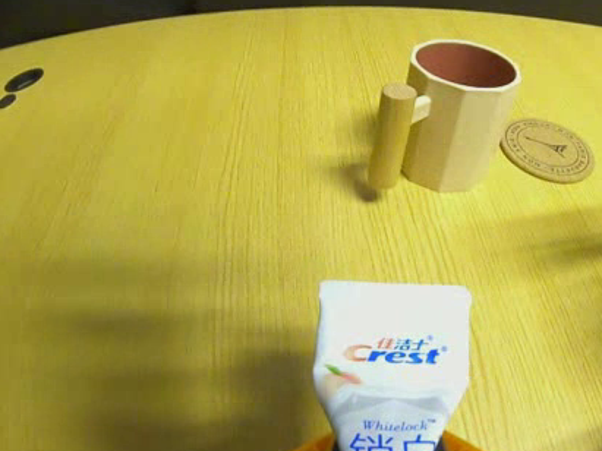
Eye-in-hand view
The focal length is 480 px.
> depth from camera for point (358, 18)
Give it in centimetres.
54.7 centimetres
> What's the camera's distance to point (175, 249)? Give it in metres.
0.308 metres
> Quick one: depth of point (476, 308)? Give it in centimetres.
26.9 centimetres
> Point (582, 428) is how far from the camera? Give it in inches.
8.2 inches
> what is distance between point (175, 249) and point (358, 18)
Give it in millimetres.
426 millimetres
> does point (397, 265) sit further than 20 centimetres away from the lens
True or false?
True
